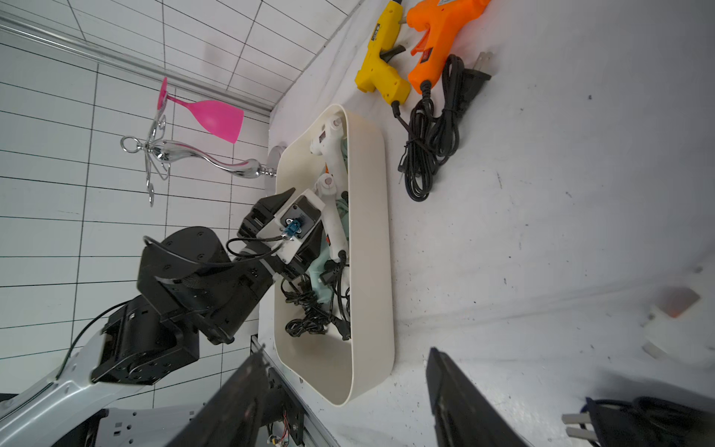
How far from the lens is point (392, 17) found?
34.2cm

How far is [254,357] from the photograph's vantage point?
0.088 meters

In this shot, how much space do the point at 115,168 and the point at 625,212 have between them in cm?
97.0

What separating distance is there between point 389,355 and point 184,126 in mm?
812

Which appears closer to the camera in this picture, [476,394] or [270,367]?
[476,394]

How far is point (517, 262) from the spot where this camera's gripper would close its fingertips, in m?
0.192

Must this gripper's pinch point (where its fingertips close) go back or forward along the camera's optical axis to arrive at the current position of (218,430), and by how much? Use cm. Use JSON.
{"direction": "back", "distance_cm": 3.4}

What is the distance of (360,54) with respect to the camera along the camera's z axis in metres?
0.437

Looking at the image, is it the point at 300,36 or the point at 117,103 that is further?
the point at 117,103

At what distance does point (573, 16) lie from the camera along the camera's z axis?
0.197m

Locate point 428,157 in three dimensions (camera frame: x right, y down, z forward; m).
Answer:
(0.092, -0.070, 0.286)

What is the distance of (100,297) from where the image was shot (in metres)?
0.643

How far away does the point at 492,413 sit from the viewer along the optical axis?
66 mm

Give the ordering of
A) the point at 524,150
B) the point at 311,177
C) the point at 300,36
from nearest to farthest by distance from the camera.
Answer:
the point at 524,150 < the point at 311,177 < the point at 300,36

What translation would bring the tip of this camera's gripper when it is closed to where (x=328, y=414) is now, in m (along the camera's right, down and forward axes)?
(-0.034, 0.259, 0.340)

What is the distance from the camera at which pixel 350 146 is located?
0.307m

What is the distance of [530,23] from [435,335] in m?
0.294

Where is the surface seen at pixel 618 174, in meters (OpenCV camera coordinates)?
(0.186, -0.031, 0.171)

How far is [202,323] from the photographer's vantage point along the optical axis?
255mm

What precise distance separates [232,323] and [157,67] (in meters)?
0.792

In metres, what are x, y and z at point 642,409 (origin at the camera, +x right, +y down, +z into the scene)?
(0.179, 0.105, 0.152)

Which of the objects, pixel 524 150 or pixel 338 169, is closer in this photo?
pixel 524 150

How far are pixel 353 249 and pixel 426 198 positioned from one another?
105mm

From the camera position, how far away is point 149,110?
2.384 ft

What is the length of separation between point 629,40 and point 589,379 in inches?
8.70

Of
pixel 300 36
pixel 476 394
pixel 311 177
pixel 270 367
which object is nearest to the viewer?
pixel 476 394

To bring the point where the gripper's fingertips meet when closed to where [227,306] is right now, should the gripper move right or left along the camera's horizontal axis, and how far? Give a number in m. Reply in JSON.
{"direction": "left", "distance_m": 0.126}
